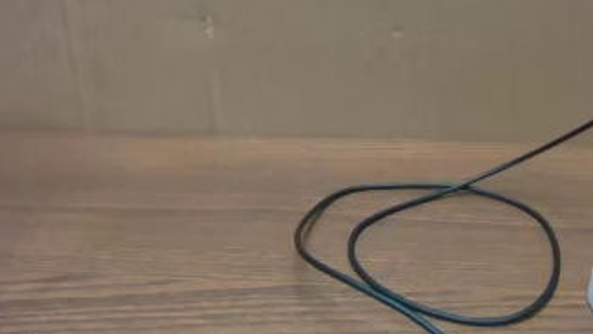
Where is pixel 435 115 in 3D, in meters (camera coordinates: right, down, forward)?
(0.148, -0.054, 0.619)

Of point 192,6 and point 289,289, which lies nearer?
point 289,289

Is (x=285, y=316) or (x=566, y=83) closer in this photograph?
(x=285, y=316)

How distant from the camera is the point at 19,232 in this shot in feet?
1.62

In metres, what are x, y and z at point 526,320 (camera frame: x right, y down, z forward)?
(0.148, 0.099, 0.369)

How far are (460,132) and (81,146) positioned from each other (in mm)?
402

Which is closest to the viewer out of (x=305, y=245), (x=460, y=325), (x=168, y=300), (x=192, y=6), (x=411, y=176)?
(x=460, y=325)

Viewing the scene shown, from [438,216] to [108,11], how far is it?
394mm

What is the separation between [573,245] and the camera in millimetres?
438

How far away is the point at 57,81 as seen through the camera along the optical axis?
666 mm

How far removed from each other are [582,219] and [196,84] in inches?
15.99

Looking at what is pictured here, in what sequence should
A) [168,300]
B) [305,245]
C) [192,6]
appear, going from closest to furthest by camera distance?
1. [168,300]
2. [305,245]
3. [192,6]

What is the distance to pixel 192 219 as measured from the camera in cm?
50.0

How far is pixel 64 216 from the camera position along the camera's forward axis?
0.52 meters

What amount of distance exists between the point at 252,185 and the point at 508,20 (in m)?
0.30

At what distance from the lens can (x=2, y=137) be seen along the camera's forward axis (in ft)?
2.21

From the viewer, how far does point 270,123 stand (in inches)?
25.58

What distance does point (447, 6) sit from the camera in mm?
570

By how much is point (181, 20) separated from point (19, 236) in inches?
10.29

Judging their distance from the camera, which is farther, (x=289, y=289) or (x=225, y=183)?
(x=225, y=183)

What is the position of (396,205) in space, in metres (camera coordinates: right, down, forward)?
(0.087, 0.033, 0.504)

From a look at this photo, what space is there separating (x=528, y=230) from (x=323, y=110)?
259mm

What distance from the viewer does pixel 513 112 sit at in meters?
0.60
